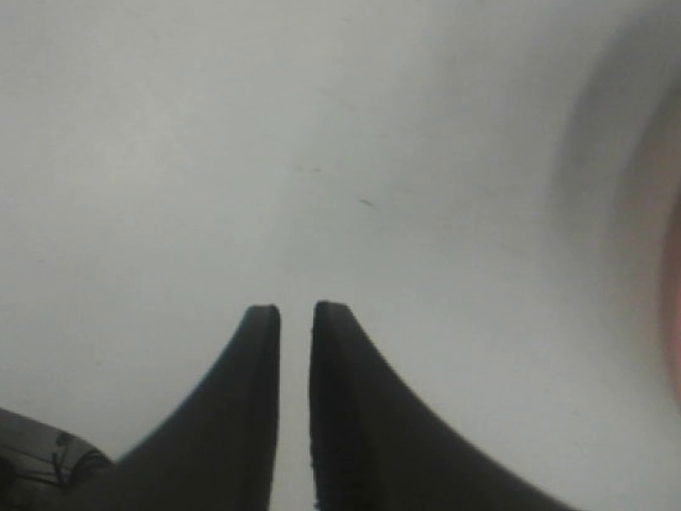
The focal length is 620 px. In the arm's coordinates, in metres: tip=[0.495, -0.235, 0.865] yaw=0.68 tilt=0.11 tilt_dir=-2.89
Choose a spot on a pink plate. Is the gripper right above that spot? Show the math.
Pink plate: at (677, 290)
Going straight down, the gripper lands at: (317, 176)
Offset right in the picture ≈ 0.129 m
Offset up in the picture ≈ -0.034 m
Picture right, in the arm's axes = (cos(yaw), sin(yaw)) = (cos(0.68), sin(0.68)) = (0.778, 0.629)
Picture up, in the arm's axes = (-sin(yaw), cos(yaw)) = (-0.629, 0.778)
Move = offset right * picture right + offset up * picture up = 0.129 * (0.778, 0.629) + (-0.034) * (-0.629, 0.778) = (0.122, 0.055) m
New position = tip + move = (0.495, -0.235) + (0.122, 0.055) = (0.617, -0.180) m
Distance to move = sqrt(0.122^2 + 0.055^2) = 0.134 m
Lined up (within 0.02 m)? 0.134 >= 0.02, so no
